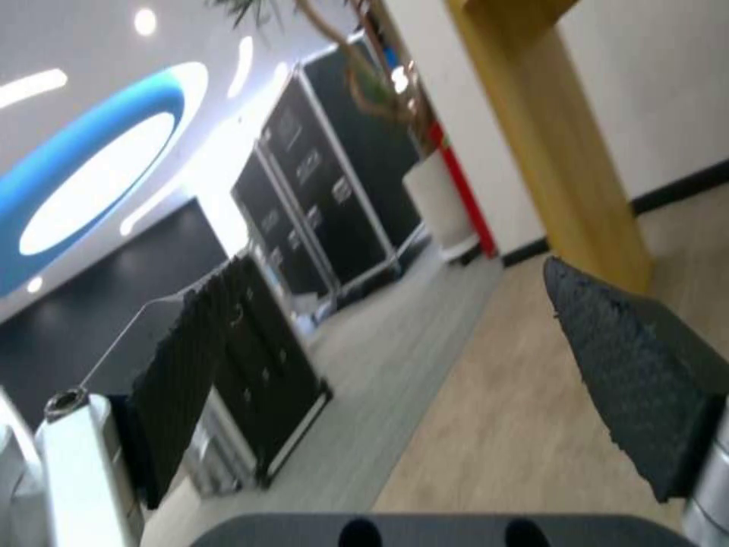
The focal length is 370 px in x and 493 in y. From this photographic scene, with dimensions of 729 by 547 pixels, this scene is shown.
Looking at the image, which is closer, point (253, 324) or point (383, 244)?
point (253, 324)

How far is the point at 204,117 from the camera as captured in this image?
4334 millimetres

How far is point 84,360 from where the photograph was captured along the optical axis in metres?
4.219

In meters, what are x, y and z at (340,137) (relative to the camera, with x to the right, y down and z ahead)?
(-0.171, -0.701, 2.537)

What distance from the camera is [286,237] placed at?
9.853ft

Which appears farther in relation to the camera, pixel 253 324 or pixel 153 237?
pixel 153 237

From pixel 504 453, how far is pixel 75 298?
5.039m

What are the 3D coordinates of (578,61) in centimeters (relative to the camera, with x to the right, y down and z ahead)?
(67.1, -49.9, 114.6)

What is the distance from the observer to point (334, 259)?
9.600 ft

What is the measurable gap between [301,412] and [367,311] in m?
0.965

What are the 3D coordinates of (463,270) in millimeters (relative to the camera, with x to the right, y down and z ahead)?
(517, -9, 1930)

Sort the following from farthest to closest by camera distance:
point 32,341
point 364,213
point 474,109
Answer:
point 32,341
point 364,213
point 474,109

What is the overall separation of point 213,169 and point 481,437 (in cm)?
482.0

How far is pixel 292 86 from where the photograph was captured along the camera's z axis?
8.313ft

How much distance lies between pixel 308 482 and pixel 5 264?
3504 mm

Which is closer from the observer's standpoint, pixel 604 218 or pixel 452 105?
pixel 604 218

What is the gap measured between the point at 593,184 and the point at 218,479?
1685 mm

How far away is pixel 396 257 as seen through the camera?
101.96 inches

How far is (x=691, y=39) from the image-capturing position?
0.966 metres

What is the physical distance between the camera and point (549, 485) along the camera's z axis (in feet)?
2.379

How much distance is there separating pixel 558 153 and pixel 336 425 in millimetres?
1191

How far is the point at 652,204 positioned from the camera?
1138mm

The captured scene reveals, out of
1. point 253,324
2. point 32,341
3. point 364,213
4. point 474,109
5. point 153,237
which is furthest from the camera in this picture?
point 153,237
